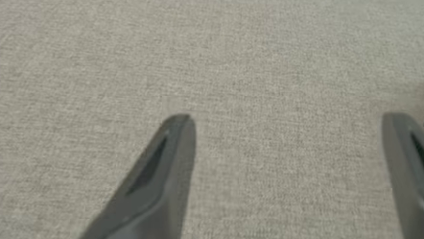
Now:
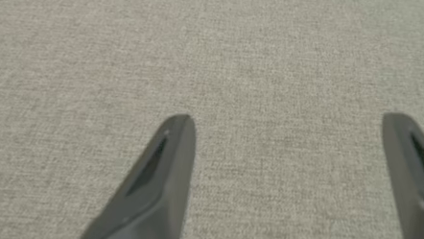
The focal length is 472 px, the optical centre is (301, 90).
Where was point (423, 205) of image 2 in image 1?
on the gripper
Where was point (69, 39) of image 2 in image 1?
[6, 94]
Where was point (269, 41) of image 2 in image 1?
[242, 98]
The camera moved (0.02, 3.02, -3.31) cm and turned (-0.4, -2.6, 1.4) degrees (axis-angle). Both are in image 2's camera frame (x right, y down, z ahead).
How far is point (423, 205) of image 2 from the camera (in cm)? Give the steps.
In image 1: it moves with the camera, so can't triangulate
Depth ≈ 7.7 cm
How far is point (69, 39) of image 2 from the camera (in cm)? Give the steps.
In image 1: (6, 94)
Lens distortion: too large to triangulate
Depth ≈ 24.4 cm
